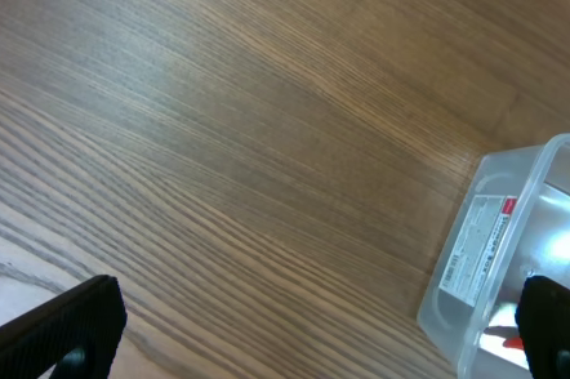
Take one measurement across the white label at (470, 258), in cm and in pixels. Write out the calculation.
True span ≈ 8.0 cm
Edges: (455, 297), (496, 196)
Span in the image = √((496 - 455)² + (297 - 196)²) = 109 px
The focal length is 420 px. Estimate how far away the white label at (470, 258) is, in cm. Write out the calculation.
Distance from the camera = focal length × true span / span in the image = 420 × 8.0 / 109 = 30.8 cm
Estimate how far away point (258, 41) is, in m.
0.337
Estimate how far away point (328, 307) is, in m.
0.338
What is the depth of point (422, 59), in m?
0.362
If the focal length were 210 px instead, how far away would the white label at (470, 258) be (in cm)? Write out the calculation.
Distance from the camera = focal length × true span / span in the image = 210 × 8.0 / 109 = 15.4 cm
